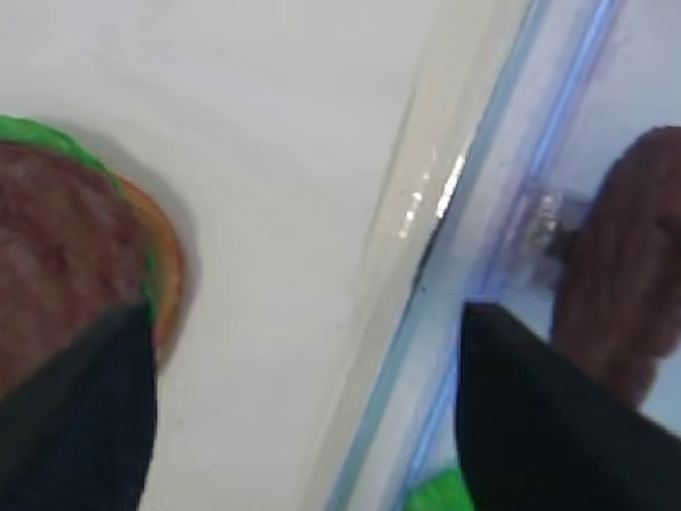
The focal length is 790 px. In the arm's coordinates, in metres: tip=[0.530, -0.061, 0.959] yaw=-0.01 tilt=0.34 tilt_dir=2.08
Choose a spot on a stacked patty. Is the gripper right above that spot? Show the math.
Stacked patty: at (13, 257)
Spot straight below the gripper: (384, 223)
Error right in the image ≈ -0.124 m
Error up in the image ≈ -0.010 m
Image right, in the arm's axes = (cos(yaw), sin(yaw)) = (cos(-0.01), sin(-0.01)) = (1.000, -0.010)
Image up, in the arm's axes = (-sin(yaw), cos(yaw)) = (0.010, 1.000)
Move = error right · image right + error up · image up = -0.124 · (1.000, -0.010) + (-0.010) · (0.010, 1.000) = (-0.124, -0.009) m
New position = tip + move = (0.530, -0.061) + (-0.124, -0.009) = (0.406, -0.070) m
Length of the move = √((-0.124)² + (-0.009)²) = 0.124 m
Lined up (within 0.02 m)? 0.124 ≥ 0.02, so no
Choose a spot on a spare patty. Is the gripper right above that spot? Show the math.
Spare patty: at (636, 257)
Spot straight below the gripper: (384, 223)
Error right in the image ≈ 0.069 m
Error up in the image ≈ 0.004 m
Image right, in the arm's axes = (cos(yaw), sin(yaw)) = (cos(-0.01), sin(-0.01)) = (1.000, -0.010)
Image up, in the arm's axes = (-sin(yaw), cos(yaw)) = (0.010, 1.000)
Move = error right · image right + error up · image up = 0.069 · (1.000, -0.010) + 0.004 · (0.010, 1.000) = (0.069, 0.003) m
New position = tip + move = (0.530, -0.061) + (0.069, 0.003) = (0.599, -0.058) m
Length of the move = √(0.069² + 0.003²) = 0.069 m
Lined up (within 0.02 m)? 0.069 ≥ 0.02, so no
